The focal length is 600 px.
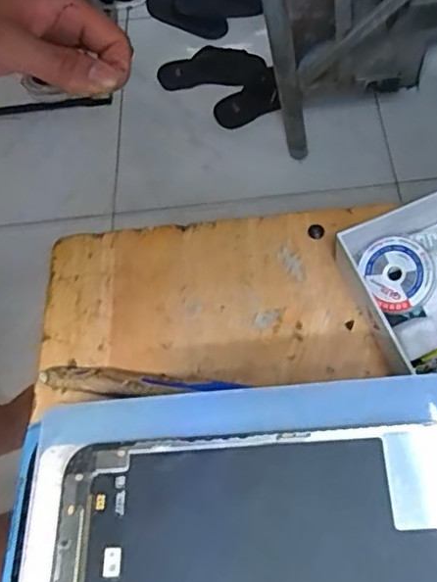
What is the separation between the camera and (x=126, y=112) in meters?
1.396

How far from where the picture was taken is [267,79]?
1.366 meters

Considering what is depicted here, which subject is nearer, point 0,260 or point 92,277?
point 92,277

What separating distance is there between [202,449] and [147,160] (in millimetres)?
1231

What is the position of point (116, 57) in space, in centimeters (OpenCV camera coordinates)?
(-6.2, -14.3, 34.9)

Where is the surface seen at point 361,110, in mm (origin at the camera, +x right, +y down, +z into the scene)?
(326, -418, 1305)

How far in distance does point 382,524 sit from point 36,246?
1.118 m

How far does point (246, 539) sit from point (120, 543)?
0.044 meters

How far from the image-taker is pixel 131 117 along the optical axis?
139.8 cm

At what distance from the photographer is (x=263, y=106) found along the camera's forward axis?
129.7cm

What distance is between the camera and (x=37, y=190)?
144.1cm

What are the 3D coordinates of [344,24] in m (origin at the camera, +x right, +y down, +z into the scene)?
(0.212, -0.451, 0.935)

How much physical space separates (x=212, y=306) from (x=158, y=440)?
17.3 cm

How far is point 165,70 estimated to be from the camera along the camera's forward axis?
137.8 cm

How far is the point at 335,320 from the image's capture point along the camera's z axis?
39.3 cm

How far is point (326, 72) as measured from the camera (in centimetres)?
108.7

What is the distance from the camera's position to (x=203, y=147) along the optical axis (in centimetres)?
135.6

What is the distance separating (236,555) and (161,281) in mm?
220

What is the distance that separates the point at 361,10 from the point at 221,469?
122.6 cm
